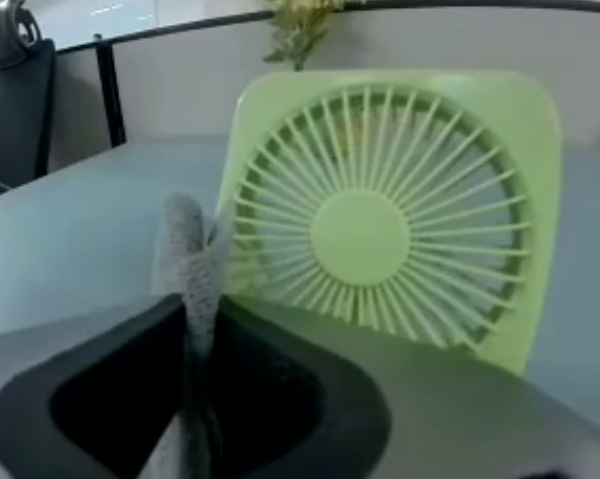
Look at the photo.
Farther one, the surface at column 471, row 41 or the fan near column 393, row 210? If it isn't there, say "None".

the surface at column 471, row 41

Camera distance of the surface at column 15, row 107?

48.4cm

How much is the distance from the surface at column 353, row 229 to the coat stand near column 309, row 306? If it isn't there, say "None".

None

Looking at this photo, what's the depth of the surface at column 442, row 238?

13.5cm

